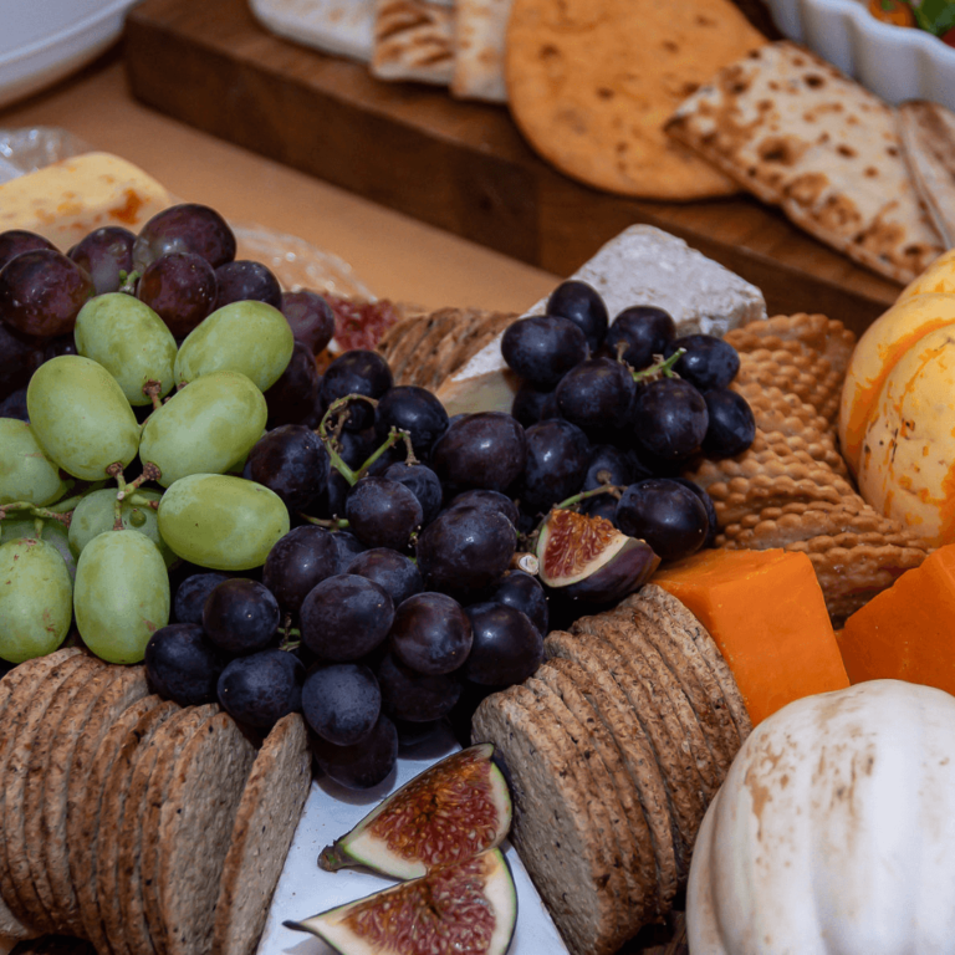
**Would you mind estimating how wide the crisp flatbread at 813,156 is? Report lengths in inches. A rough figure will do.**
I'd put it at 2 in.

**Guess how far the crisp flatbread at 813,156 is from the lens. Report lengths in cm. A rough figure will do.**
The depth is 60 cm.

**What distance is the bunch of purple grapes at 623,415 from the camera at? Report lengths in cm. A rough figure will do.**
About 40 cm from the camera.

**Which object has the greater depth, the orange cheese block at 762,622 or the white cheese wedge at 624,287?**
The white cheese wedge is further away.

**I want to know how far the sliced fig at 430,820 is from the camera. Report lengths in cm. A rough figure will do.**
That's 36 cm.

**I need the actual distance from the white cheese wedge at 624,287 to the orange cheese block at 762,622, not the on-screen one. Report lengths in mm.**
Estimated: 129 mm.

